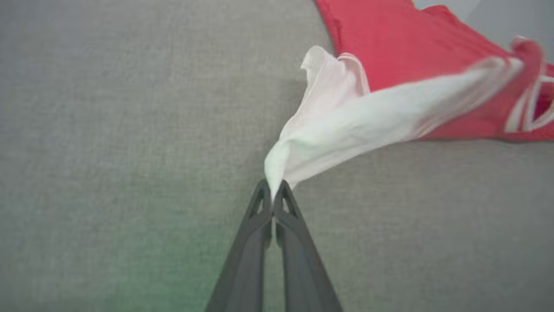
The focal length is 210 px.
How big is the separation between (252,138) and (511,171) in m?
0.233

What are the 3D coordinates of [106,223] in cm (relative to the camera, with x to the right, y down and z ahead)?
(-9.6, 4.2, 11.8)

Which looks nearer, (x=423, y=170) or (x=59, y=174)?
(x=59, y=174)

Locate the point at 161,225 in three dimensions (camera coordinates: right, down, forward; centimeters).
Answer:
(-6.6, 4.4, 12.2)

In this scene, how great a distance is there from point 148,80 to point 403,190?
0.215 m

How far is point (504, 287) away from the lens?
0.134 meters

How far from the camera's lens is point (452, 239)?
145mm

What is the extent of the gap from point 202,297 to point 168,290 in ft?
0.060

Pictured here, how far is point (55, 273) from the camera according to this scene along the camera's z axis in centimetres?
10.3

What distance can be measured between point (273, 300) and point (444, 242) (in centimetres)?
12.3

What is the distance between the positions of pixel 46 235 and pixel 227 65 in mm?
169

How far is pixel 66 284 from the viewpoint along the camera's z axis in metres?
0.102

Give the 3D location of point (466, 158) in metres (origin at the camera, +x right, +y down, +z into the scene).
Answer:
(0.165, 0.008, 0.178)

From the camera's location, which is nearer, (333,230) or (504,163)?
(333,230)

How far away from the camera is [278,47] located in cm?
21.0

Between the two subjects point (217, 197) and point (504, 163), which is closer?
point (217, 197)

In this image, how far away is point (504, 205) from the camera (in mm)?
163

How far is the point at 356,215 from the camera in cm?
14.2

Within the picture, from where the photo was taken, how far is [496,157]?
0.186m

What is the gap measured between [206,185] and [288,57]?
0.143m

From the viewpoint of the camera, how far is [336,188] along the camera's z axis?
0.485 feet
